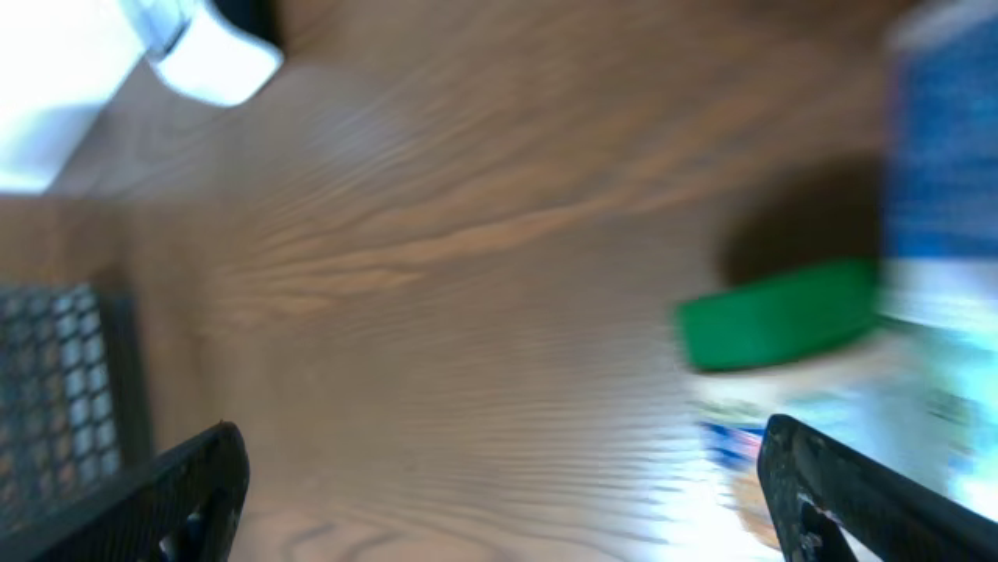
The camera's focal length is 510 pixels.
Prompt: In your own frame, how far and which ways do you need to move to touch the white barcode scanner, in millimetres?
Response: left 209, then up 79, then forward 330

